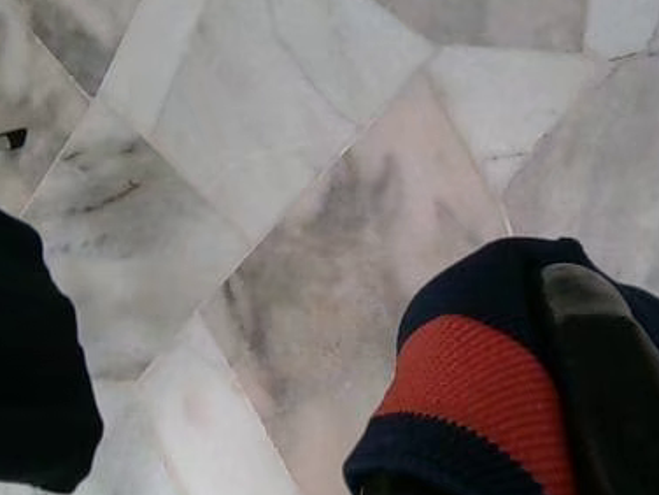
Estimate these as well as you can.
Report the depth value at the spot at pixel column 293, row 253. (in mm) Approximately 821 mm
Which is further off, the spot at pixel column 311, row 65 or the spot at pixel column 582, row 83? The spot at pixel column 311, row 65
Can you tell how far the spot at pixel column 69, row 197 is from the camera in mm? Approximately 996 mm
